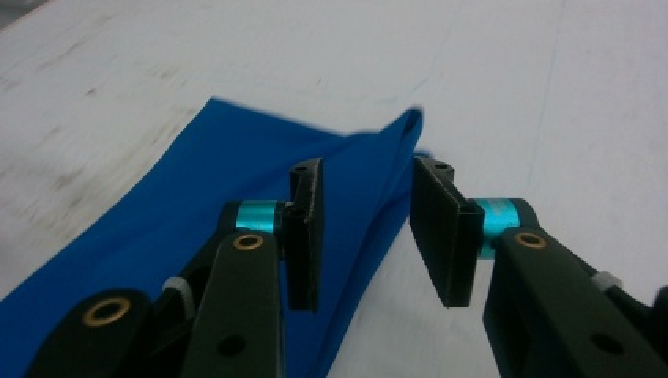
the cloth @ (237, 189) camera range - 7.9 inches
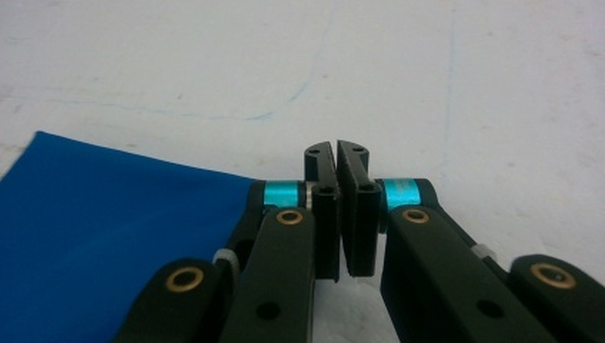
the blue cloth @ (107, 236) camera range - 5.4 inches
